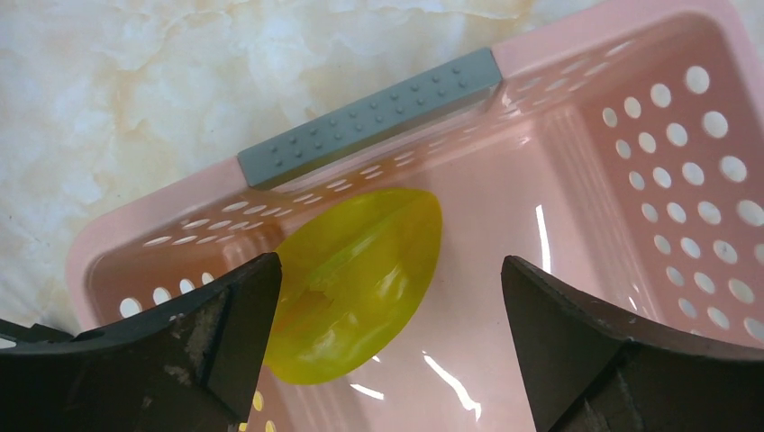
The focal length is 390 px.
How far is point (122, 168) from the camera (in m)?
0.201
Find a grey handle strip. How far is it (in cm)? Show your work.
Position in the image: (369, 118)
Edge pixels: (243, 173), (498, 67)
Span in pixels = sqrt((498 - 243)^2 + (173 - 67)^2) = 276 px
True span ≈ 7.8 cm
Distance = focal length * true span / span in pixels = 390 * 7.8 / 276 = 11.0 cm
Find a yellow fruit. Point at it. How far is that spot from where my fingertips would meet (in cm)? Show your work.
Where the fingertips would meet: at (388, 266), depth ≈ 14.9 cm
Yellow fruit: at (360, 280), depth ≈ 14.1 cm
Ahead = object depth - fingertip depth = 14.1 - 14.9 = -0.8 cm
Right of the fingertips ≈ -1.0 cm
Down from the fingertips ≈ 0.4 cm
Distance = sqrt(ahead^2 + right^2 + down^2) = sqrt((-0.8)^2 + (-1.0)^2 + 0.4^2) = 1.3 cm
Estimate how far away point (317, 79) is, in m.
0.195
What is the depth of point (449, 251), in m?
0.192
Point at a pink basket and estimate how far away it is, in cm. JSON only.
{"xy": [586, 226], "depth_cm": 18.8}
